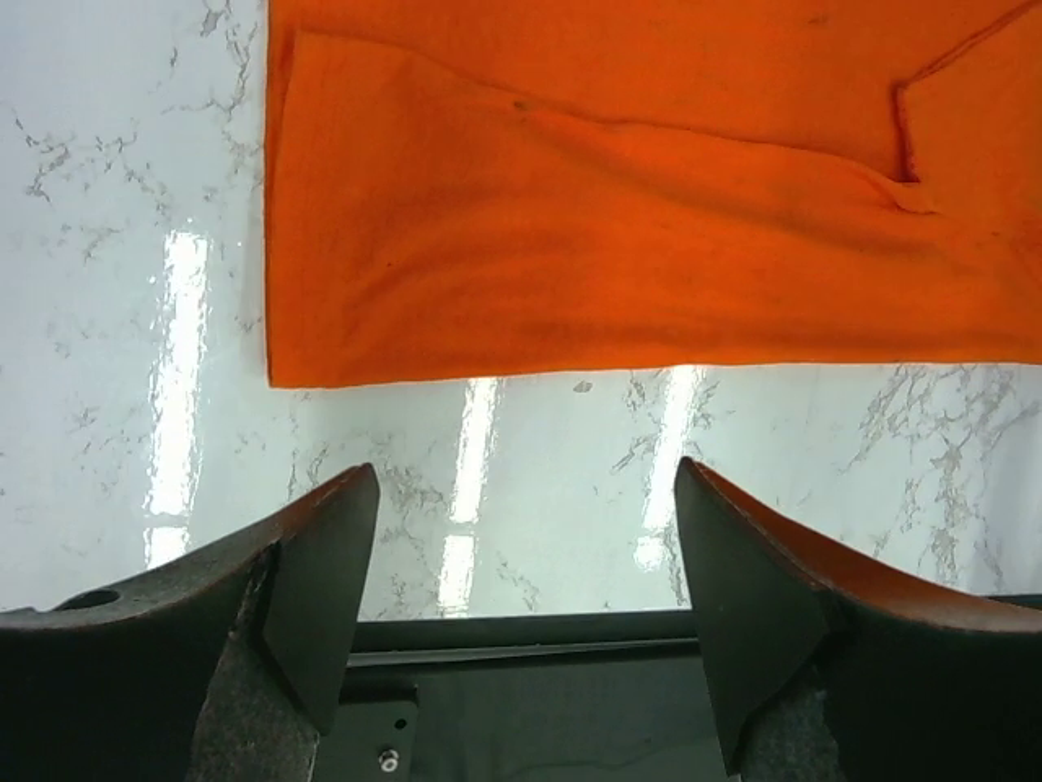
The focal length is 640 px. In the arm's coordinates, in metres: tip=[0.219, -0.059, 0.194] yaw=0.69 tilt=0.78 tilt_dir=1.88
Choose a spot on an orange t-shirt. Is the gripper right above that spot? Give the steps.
Orange t-shirt: pixel (518, 186)
Where the gripper would land: (401, 376)
Error right in the image ≈ 0.061 m
Error up in the image ≈ 0.092 m
Image right, in the arm's axes = (cos(yaw), sin(yaw)) = (cos(0.69), sin(0.69)) = (0.771, 0.637)
Image up, in the arm's axes = (-sin(yaw), cos(yaw)) = (-0.637, 0.771)
Move = error right × image right + error up × image up = 0.061 × (0.771, 0.637) + 0.092 × (-0.637, 0.771) = (-0.012, 0.110) m
Goal = tip + move = (0.219, -0.059) + (-0.012, 0.110) = (0.207, 0.051) m
Length of the move = √((-0.012)² + 0.110²) = 0.111 m
Lined up (within 0.02 m)? 0.111 ≥ 0.02, so no
